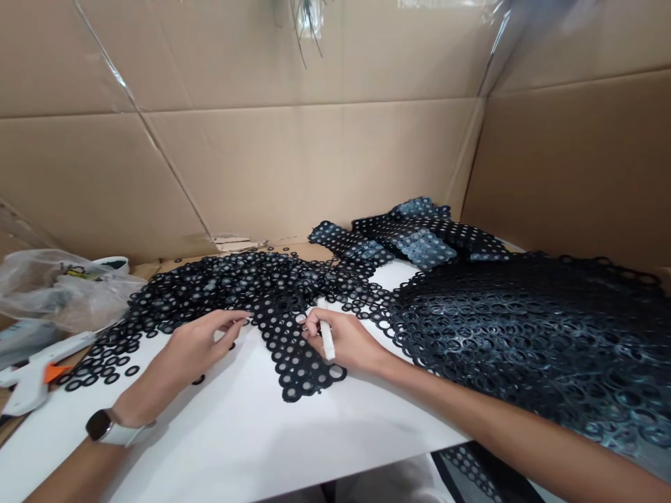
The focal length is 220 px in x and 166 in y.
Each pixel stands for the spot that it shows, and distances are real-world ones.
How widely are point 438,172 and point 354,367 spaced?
25.86 inches

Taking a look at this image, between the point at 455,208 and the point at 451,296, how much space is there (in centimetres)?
46.8

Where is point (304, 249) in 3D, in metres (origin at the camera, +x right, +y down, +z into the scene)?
(-0.094, -0.008, 0.660)

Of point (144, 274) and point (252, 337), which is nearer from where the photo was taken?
point (252, 337)

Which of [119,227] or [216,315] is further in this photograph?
[119,227]

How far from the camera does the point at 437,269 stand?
55.5cm

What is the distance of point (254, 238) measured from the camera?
656mm

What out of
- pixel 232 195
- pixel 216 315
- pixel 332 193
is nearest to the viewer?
pixel 216 315

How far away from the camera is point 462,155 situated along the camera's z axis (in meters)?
0.614

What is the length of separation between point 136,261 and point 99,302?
0.238m

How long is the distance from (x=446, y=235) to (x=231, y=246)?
0.611 metres

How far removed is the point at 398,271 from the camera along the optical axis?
0.563 metres

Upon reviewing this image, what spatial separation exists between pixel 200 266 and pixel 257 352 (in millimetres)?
300

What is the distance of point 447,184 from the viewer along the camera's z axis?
2.215 feet

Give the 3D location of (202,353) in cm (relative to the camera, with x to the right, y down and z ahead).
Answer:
(-17.4, 17.7, 28.8)

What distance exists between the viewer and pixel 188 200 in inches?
20.73

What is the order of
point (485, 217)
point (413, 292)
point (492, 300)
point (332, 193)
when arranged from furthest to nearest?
point (485, 217) → point (332, 193) → point (413, 292) → point (492, 300)

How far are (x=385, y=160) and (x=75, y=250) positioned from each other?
82.2 centimetres

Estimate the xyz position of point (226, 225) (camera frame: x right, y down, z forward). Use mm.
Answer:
(-304, -94, 606)

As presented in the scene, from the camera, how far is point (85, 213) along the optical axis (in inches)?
18.15

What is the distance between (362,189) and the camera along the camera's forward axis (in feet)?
2.049

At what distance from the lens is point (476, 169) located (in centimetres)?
65.0

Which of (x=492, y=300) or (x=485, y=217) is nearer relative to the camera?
(x=492, y=300)
